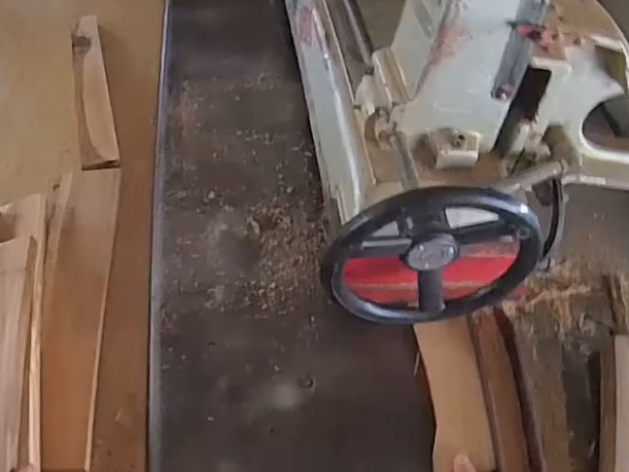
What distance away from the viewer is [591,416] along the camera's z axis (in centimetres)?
70.7

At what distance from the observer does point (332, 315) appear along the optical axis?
2.510 ft

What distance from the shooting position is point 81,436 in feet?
2.062

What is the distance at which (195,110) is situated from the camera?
0.976 metres

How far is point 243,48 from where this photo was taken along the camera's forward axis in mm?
1070

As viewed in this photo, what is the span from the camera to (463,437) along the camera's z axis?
0.645 meters

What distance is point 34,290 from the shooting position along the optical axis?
71.8 cm

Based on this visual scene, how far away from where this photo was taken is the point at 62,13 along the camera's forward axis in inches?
47.45

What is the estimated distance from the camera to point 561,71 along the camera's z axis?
0.625 m
